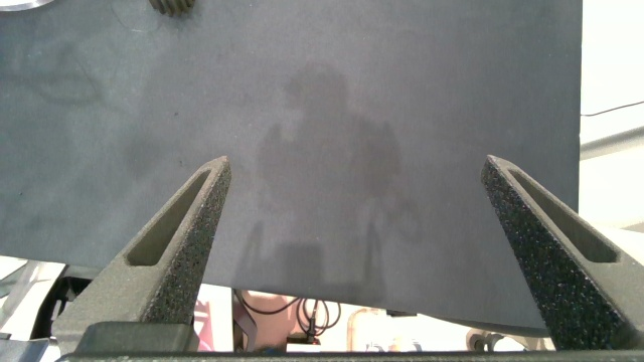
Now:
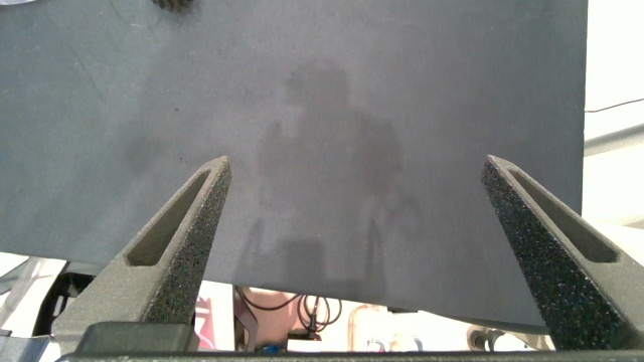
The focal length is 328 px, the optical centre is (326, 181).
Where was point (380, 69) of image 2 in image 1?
[378, 74]
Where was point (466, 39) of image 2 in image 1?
[463, 44]
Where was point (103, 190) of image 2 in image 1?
[102, 194]
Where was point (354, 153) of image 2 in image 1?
[353, 156]
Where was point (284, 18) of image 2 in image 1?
[283, 24]
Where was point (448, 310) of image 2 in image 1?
[446, 313]
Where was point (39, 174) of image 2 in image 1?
[39, 178]
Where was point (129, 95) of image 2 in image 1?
[129, 99]
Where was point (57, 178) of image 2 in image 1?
[57, 182]
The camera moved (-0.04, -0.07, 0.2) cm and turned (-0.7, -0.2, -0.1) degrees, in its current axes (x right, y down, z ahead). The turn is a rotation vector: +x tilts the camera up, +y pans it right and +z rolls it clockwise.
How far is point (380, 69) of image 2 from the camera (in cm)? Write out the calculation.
In image 1: (378, 74)
Lens distortion: small
Without the rotation = (378, 74) rotated by (0.7, 0.2, 0.1) degrees = (380, 70)
Parallax in y = 70 - 69 = 1 px, too small to triangulate
Depth: about 32.4 cm
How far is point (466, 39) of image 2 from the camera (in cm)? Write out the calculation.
In image 1: (463, 44)
Lens distortion: small
Without the rotation = (463, 44) rotated by (0.7, 0.2, 0.1) degrees = (465, 39)
Parallax in x = 465 - 466 = -1 px, too small to triangulate
Depth: about 34.0 cm
